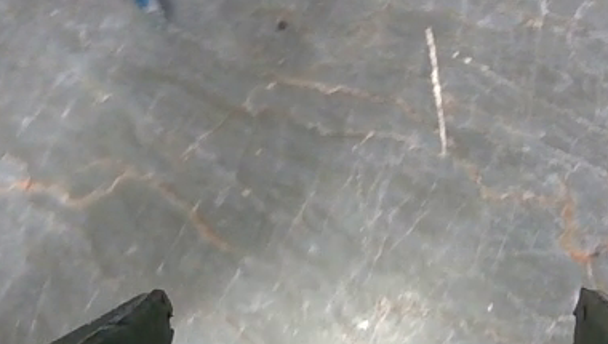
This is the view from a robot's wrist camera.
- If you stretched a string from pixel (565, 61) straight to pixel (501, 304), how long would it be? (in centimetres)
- approx. 12.0 cm
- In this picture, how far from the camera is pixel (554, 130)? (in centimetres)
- approx. 31.4 cm
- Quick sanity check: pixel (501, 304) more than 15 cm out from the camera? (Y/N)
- Y
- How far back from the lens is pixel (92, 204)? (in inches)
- approx. 15.3 in
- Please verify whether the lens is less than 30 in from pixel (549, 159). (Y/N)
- Y
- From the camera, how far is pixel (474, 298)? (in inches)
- approx. 11.9 in
